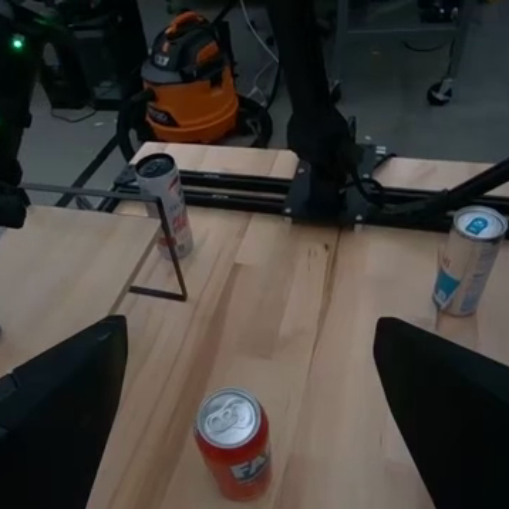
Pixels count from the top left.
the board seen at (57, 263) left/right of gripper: left
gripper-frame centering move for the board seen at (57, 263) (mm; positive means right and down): (-188, 125)
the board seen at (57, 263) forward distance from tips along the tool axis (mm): 389
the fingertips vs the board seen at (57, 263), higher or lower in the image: lower
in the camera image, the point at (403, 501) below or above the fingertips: below
